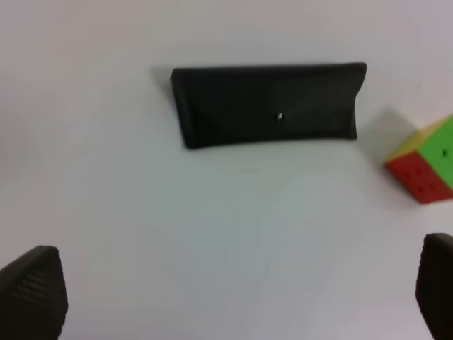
1. Set the gripper width for the case: how wide is it? Use a full sentence.
The real-world width of the case is close to 64 mm.
2. Could you work out the distance between the cube at (425, 164) and the case at (267, 103)? Use a full sentence.
In the real scene, the cube and the case are separated by 138 mm, point to point.
3. Give the true size of the case along its longest axis. Use a full sentence.
The estimate for the length of the case is 159 mm.
